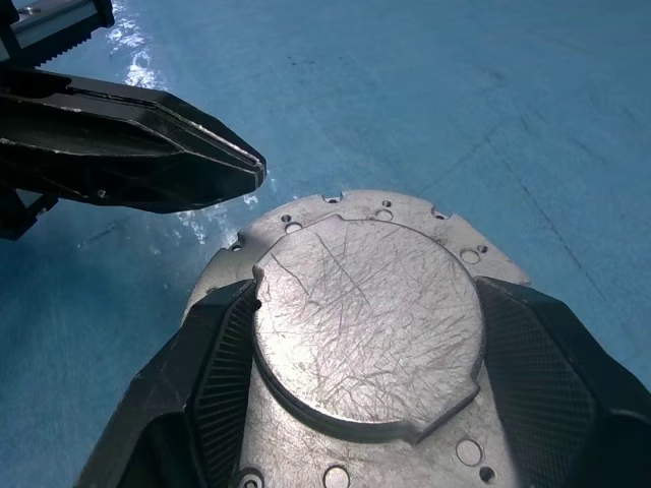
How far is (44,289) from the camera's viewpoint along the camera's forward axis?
0.152m

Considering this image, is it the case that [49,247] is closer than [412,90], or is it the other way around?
[49,247]

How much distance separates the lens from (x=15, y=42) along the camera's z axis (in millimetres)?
106

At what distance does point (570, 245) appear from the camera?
16.2 cm

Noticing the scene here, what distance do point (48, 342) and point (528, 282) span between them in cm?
15.7

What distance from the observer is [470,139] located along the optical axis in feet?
0.649

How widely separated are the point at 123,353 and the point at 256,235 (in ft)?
0.215

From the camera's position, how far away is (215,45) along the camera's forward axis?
254 millimetres

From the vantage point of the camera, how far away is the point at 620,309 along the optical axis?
145mm

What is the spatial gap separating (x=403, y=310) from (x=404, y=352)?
1.0 centimetres

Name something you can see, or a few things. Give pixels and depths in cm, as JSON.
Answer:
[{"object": "motor housing", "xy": [366, 325], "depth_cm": 9.2}]

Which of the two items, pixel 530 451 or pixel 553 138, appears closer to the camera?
pixel 530 451

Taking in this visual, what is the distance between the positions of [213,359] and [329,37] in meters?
0.242

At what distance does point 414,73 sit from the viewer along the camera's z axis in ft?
0.760

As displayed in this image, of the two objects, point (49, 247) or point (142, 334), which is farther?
point (49, 247)

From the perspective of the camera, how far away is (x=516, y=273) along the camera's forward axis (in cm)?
10.8

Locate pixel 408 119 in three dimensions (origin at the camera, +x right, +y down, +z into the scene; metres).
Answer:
(0.044, -0.065, 0.207)

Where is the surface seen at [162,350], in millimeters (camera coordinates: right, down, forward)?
(-29, 19, 71)
